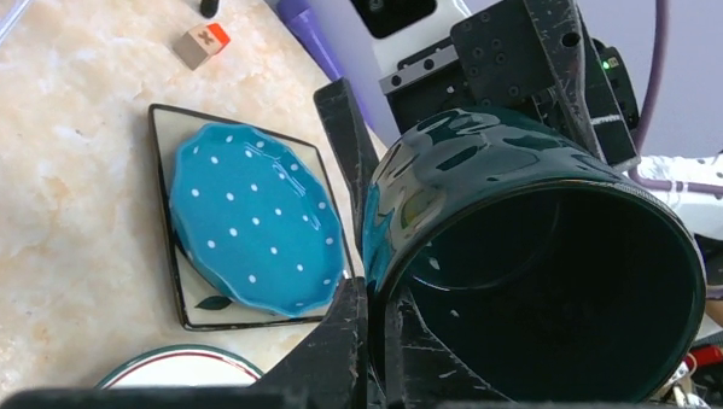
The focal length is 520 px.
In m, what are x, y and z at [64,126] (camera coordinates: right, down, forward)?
(-0.239, -0.063, 0.428)

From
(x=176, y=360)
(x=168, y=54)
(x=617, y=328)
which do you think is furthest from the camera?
(x=168, y=54)

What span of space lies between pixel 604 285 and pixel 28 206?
38.3cm

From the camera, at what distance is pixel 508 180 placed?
0.402 ft

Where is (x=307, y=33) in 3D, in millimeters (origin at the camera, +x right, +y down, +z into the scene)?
(-77, -244, 760)

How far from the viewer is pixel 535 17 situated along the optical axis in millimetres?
249

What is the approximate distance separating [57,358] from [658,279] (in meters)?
0.360

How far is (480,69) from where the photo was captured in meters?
0.271

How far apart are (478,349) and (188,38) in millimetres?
480

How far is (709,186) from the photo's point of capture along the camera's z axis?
1.363ft

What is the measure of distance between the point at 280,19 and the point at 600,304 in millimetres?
664

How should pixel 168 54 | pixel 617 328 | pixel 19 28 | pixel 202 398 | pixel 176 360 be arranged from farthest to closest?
pixel 168 54 > pixel 19 28 > pixel 176 360 > pixel 617 328 > pixel 202 398

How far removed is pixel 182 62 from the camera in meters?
0.559

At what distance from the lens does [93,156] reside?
0.435 metres

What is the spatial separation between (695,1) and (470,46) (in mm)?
542

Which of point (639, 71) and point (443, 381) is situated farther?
point (639, 71)

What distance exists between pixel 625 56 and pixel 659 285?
636mm

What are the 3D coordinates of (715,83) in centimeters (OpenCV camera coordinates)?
(47.6, -16.2, 68.9)

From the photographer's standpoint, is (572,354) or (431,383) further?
(572,354)

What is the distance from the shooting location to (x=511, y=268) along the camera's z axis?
0.197 m

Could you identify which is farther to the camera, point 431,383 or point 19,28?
point 19,28

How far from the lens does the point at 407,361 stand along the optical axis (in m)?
0.087

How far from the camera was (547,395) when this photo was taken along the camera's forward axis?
0.511 ft
